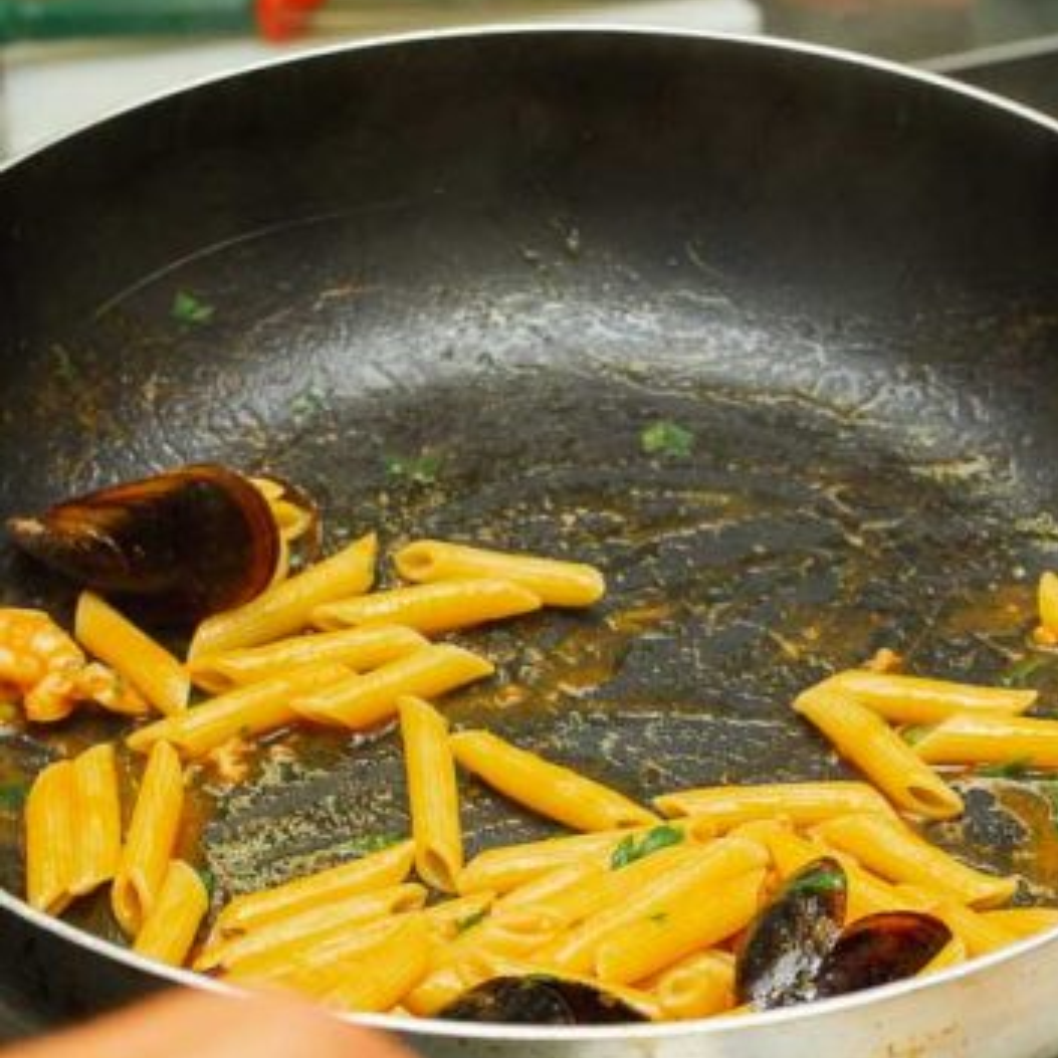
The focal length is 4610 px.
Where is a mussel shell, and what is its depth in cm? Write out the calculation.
Location: (538, 1002)
Endpoints: (444, 1008), (643, 1017)
Apparent size = √((643 - 444)² + (1017 - 1008)²) = 199 px
True size ≈ 5.0 cm
Depth = focal length × true size / apparent size = 4610 × 5.0 / 199 = 115.8 cm
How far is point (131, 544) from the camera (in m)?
1.33
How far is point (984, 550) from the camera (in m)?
1.40
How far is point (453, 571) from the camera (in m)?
1.36
